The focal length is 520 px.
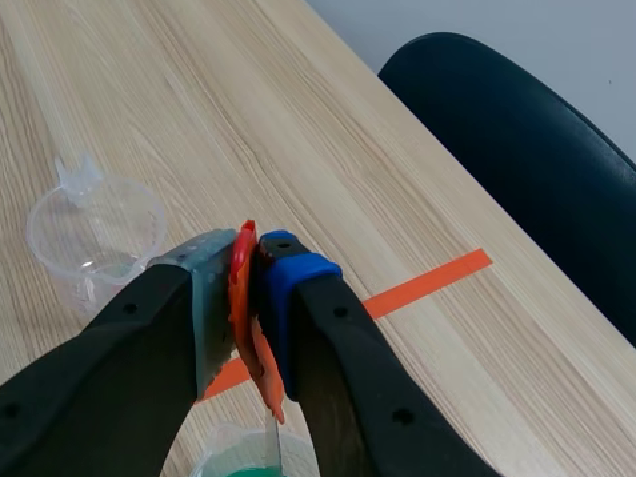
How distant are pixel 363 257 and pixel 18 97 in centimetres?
39.3

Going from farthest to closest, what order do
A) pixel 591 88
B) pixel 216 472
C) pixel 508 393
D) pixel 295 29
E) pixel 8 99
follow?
pixel 591 88
pixel 295 29
pixel 8 99
pixel 508 393
pixel 216 472

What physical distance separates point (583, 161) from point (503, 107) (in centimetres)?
10.8

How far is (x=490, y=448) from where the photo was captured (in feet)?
1.338

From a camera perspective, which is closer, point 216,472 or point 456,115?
point 216,472

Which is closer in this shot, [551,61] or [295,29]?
[295,29]

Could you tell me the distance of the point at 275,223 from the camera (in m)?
0.498

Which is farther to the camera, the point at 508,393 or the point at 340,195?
the point at 340,195

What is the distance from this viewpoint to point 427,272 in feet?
1.638

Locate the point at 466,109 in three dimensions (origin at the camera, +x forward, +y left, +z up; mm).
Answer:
(627, -176, 153)

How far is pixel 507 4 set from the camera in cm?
87.7

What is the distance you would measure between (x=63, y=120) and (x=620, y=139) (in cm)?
104.2

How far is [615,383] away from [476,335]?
0.424 feet

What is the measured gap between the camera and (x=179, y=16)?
26.31 inches

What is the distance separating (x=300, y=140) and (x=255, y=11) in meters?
0.254

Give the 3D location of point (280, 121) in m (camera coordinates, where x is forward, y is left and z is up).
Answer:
(0.585, 0.042, 0.131)

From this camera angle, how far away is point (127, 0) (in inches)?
26.32

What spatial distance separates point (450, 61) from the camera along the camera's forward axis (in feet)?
2.082

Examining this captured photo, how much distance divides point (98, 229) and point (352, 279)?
231 millimetres

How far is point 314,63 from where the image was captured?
665 millimetres

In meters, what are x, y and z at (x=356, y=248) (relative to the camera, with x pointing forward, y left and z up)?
(0.500, -0.036, -0.009)

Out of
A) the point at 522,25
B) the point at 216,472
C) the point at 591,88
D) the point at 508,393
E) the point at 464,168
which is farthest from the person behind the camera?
the point at 591,88

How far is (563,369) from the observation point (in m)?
0.463
